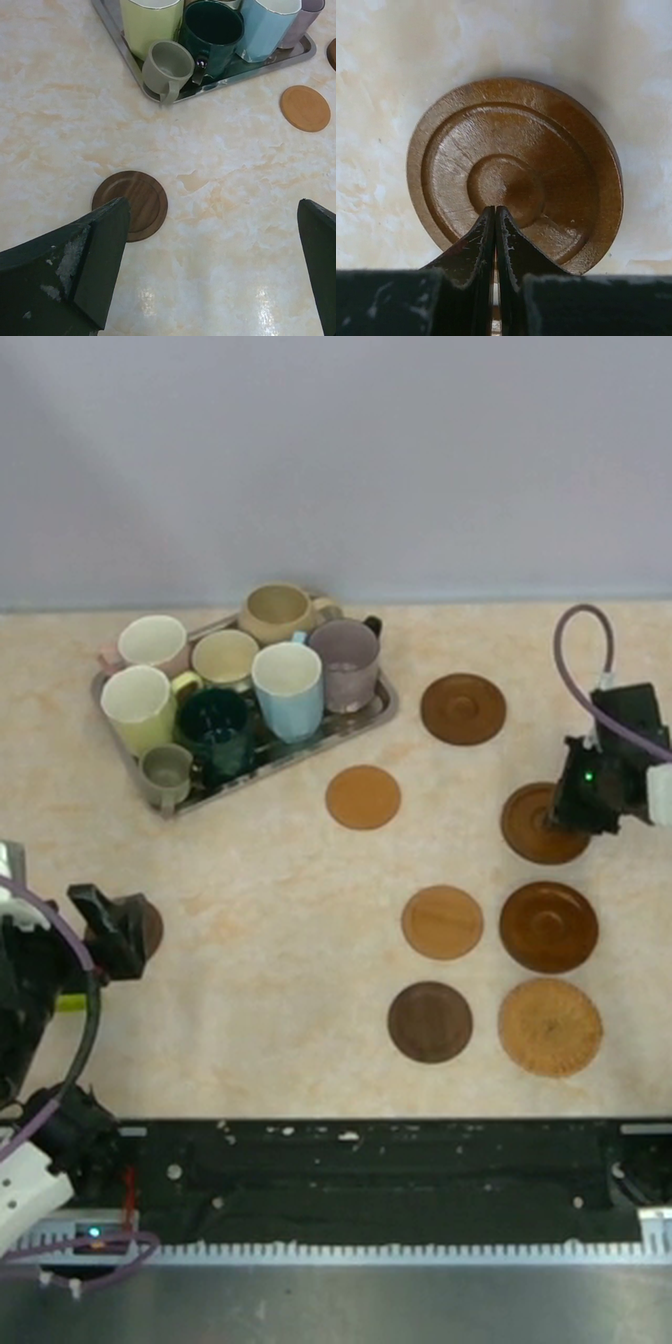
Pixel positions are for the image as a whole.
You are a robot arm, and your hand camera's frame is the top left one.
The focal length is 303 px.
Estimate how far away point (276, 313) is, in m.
0.36
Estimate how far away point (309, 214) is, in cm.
13.1
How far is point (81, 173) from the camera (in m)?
0.38
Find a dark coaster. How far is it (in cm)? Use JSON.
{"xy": [144, 196], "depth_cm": 37.8}
